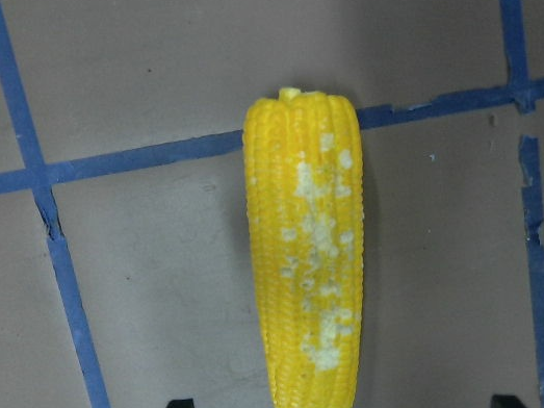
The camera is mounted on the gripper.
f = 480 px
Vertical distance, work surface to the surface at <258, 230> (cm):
3.9
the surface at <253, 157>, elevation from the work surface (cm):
3.7
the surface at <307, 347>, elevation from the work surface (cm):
4.5
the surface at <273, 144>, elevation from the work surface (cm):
4.4
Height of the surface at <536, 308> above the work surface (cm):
0.0
